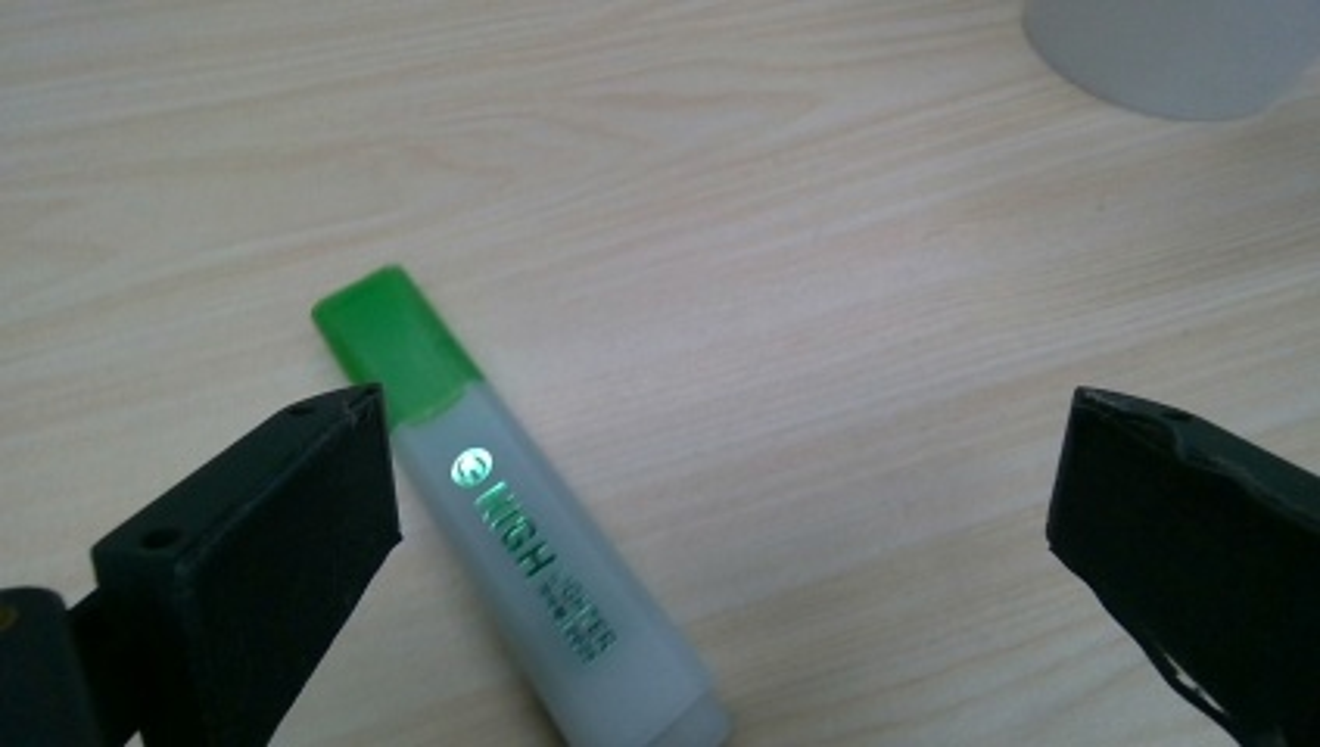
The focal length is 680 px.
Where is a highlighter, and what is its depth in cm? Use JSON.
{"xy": [617, 673], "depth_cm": 11.2}
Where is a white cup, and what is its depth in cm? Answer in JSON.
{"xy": [1184, 57], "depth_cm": 18.7}
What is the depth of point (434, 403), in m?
0.14
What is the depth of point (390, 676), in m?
0.12
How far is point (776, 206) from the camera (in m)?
0.18
